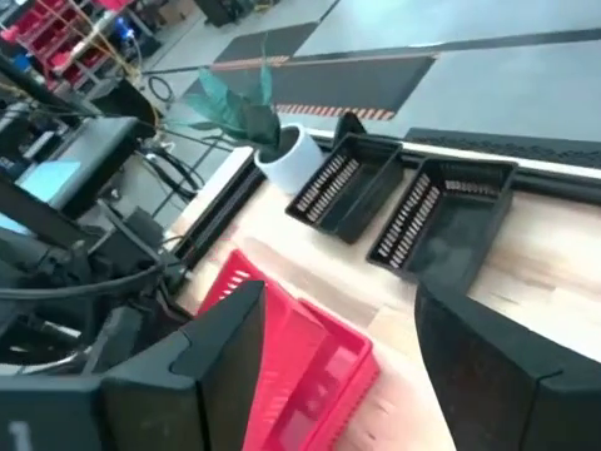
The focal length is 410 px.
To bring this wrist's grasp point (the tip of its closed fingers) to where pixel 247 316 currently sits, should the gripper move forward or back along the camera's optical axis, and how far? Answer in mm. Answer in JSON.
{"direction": "back", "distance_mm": 23}

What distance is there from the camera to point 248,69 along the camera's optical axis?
3.639 metres

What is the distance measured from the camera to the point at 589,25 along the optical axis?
5.755 feet

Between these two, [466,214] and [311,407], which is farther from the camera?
[466,214]

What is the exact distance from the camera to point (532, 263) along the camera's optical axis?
40.5cm

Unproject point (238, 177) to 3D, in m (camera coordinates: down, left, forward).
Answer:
(-0.095, 0.123, 0.809)

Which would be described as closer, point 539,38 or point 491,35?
point 539,38

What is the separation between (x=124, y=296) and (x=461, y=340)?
30.3cm

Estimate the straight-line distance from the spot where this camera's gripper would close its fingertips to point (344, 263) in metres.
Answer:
0.438

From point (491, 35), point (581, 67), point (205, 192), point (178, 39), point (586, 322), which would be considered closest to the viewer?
point (586, 322)

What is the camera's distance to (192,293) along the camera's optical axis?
693 millimetres

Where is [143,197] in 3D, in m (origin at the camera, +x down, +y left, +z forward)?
(-0.218, 1.222, 3.167)

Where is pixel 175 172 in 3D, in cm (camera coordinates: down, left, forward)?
(-21.7, 50.8, 166.4)

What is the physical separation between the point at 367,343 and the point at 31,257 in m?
0.287

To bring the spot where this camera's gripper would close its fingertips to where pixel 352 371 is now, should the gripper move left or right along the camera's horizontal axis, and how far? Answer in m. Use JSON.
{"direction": "right", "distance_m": 0.037}

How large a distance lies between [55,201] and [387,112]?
1.703 meters

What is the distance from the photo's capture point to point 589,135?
1.427 m

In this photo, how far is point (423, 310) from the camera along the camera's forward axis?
94mm

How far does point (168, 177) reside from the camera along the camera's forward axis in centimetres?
149.7

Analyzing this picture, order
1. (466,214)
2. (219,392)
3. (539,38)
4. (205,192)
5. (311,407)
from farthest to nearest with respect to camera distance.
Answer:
1. (539,38)
2. (205,192)
3. (466,214)
4. (311,407)
5. (219,392)

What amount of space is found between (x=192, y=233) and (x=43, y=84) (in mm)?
910

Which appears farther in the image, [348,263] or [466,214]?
[348,263]

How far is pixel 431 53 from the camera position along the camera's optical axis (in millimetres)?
2294

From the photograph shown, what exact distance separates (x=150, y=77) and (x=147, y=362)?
16.829 ft

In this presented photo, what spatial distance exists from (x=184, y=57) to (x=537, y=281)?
17.641 feet

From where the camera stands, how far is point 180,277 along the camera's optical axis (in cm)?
71.4

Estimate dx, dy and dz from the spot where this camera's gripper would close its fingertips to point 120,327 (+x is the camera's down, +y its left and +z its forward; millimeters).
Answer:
(50, 132, 165)
